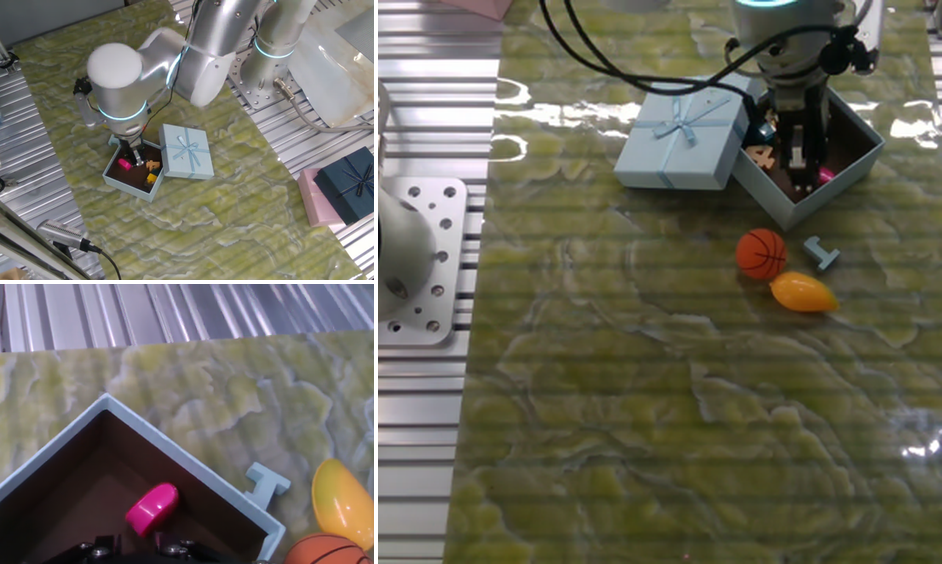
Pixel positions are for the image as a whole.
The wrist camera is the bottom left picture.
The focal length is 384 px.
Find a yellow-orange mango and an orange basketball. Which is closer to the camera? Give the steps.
Yellow-orange mango: pixel (343, 503), depth ≈ 29.8 cm
Orange basketball: pixel (329, 563), depth ≈ 24.3 cm
Comparison: 24.3 < 29.8
Closer to the camera: orange basketball
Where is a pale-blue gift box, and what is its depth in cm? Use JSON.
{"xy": [12, 479], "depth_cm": 22.8}
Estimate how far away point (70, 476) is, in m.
0.30
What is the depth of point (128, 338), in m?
0.39
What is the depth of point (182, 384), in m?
0.37
